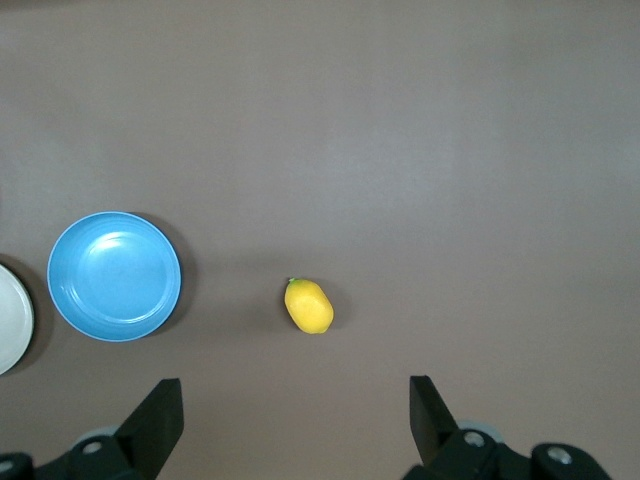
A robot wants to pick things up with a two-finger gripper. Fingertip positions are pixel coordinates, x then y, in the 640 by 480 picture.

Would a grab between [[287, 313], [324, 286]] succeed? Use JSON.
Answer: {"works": true}

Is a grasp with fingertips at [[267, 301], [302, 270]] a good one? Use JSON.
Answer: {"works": false, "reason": "slips"}

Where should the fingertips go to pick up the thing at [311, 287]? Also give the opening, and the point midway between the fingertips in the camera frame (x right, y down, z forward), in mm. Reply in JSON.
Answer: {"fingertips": [[286, 317], [331, 291]], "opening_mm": 79, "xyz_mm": [-20, 94, 580]}

